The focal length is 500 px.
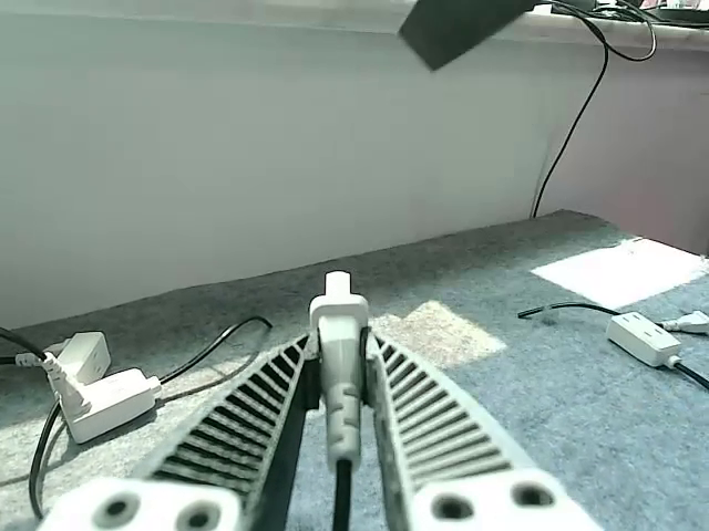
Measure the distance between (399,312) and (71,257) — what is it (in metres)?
0.282

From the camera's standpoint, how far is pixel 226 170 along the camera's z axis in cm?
46.0

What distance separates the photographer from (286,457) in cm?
9.8

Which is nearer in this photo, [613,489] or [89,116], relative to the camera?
[613,489]

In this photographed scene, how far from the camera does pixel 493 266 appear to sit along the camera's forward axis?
1.822 ft

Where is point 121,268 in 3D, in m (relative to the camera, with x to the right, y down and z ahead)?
(-0.206, 0.001, 0.442)

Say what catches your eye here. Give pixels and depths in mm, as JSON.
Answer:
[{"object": "white two-prong plug", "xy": [338, 333], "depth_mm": 130}]

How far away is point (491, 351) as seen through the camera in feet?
1.322

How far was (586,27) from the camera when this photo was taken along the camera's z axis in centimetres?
58.2

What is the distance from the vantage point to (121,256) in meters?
0.438

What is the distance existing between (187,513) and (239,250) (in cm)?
44.0

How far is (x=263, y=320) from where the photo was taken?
0.417 m

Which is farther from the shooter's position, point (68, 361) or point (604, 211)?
point (604, 211)

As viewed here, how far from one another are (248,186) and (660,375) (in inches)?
15.05

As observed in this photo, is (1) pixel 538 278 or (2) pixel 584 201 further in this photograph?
(2) pixel 584 201

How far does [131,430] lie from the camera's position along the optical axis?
1.014 feet

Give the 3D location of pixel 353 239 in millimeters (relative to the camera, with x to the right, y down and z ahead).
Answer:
(-1, -31, 568)

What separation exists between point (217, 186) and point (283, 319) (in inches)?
5.45
